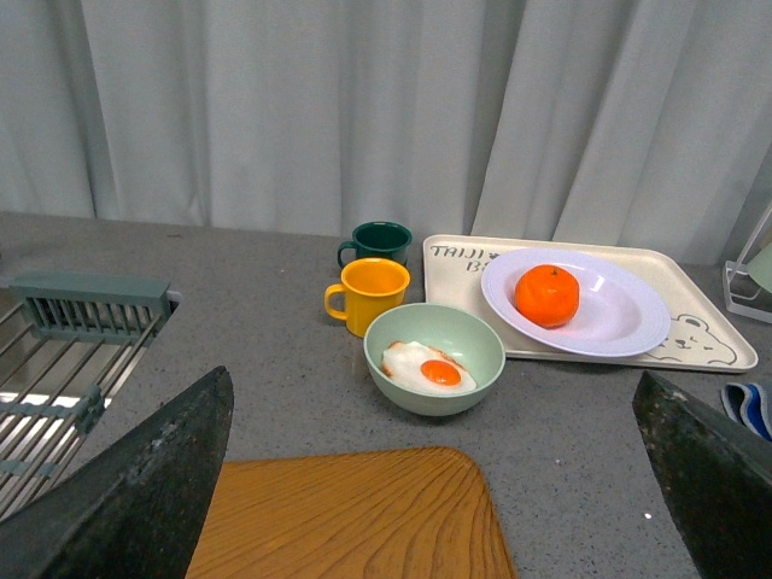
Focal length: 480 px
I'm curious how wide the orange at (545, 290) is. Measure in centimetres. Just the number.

7.1

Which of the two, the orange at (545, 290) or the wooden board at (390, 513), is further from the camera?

orange

